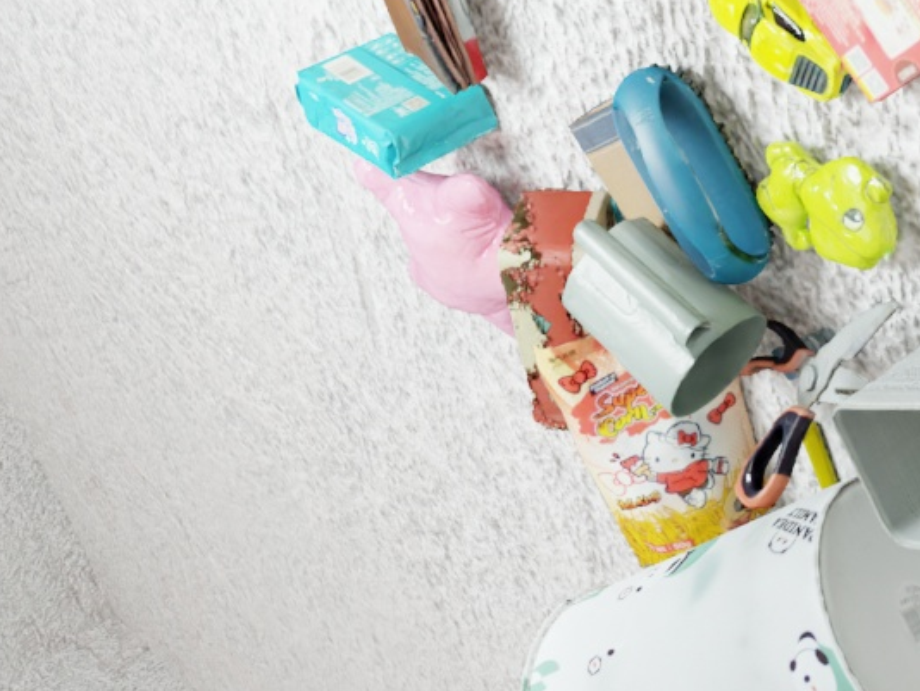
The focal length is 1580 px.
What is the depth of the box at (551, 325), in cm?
110.7
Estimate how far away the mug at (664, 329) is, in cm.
96.8
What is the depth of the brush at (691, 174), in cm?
93.6
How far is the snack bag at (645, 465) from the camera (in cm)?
109.3
